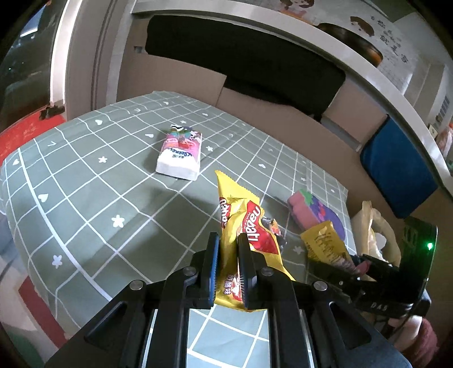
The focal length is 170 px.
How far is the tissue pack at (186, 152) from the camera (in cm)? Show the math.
Actual span ≈ 5.3 cm
Opposite edges: (161, 147), (200, 156)
Apparent span = sqrt((200 - 161)^2 + (156 - 147)^2) = 40 px
Depth = focal length * actual span / apparent span = 170 * 5.3 / 40 = 22.5 cm
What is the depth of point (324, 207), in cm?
23.5
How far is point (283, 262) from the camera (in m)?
0.183
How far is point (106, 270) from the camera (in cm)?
10.6
